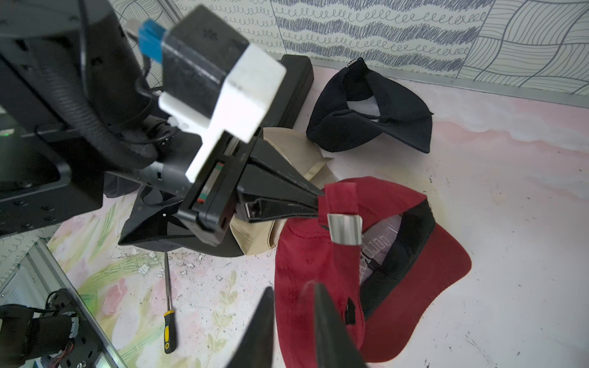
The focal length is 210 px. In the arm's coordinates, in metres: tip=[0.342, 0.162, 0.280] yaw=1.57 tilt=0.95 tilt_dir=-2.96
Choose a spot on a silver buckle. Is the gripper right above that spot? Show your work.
Silver buckle: pixel (344, 224)
Spot straight below the gripper: (334, 292)
Gap right in the picture ≈ 0.027 m
Gap up in the picture ≈ 0.035 m
Picture right, in the arm's axes = (cos(yaw), sin(yaw)) = (cos(1.57), sin(1.57)) = (0.001, 1.000)
Picture up, in the arm's axes = (-sin(yaw), cos(yaw)) = (-1.000, 0.001)
Move = gap right * picture right + gap up * picture up = 0.027 * (0.001, 1.000) + 0.035 * (-1.000, 0.001) = (-0.035, 0.027) m
Target = tip + move = (0.342, 0.162) + (-0.035, 0.027) = (0.307, 0.189) m
Length of the move = sqrt((-0.035)^2 + 0.027^2) = 0.044 m
Lined up (within 0.02 m)? 0.044 >= 0.02, so no
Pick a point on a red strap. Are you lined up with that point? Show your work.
Red strap: pixel (338, 201)
Spot straight below the gripper: (334, 292)
Gap right in the picture ≈ 0.025 m
Gap up in the picture ≈ 0.047 m
Picture right, in the arm's axes = (cos(yaw), sin(yaw)) = (cos(1.57), sin(1.57)) = (0.001, 1.000)
Picture up, in the arm's axes = (-sin(yaw), cos(yaw)) = (-1.000, 0.001)
Move = gap right * picture right + gap up * picture up = 0.025 * (0.001, 1.000) + 0.047 * (-1.000, 0.001) = (-0.047, 0.025) m
Target = tip + move = (0.342, 0.162) + (-0.047, 0.025) = (0.295, 0.187) m
Length of the move = sqrt((-0.047)^2 + 0.025^2) = 0.053 m
Lined up (within 0.02 m)? 0.053 >= 0.02, so no
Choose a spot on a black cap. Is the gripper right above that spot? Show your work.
Black cap: pixel (340, 128)
Spot straight below the gripper: (334, 292)
Gap right in the picture ≈ 0.035 m
Gap up in the picture ≈ 0.212 m
Picture right, in the arm's axes = (cos(yaw), sin(yaw)) = (cos(1.57), sin(1.57)) = (0.001, 1.000)
Picture up, in the arm's axes = (-sin(yaw), cos(yaw)) = (-1.000, 0.001)
Move = gap right * picture right + gap up * picture up = 0.035 * (0.001, 1.000) + 0.212 * (-1.000, 0.001) = (-0.212, 0.035) m
Target = tip + move = (0.342, 0.162) + (-0.212, 0.035) = (0.130, 0.197) m
Length of the move = sqrt((-0.212)^2 + 0.035^2) = 0.215 m
Lined up (within 0.02 m)? 0.215 >= 0.02, so no
